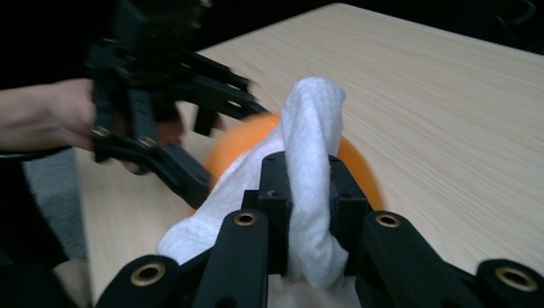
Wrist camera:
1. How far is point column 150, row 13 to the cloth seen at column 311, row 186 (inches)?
About 5.7 in.
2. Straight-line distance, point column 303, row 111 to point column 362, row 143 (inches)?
Looks like 9.2 in.
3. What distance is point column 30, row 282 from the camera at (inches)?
Approximately 11.8 in.
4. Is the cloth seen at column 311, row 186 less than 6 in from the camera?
yes
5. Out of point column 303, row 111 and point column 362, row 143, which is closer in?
Point column 303, row 111 is closest.
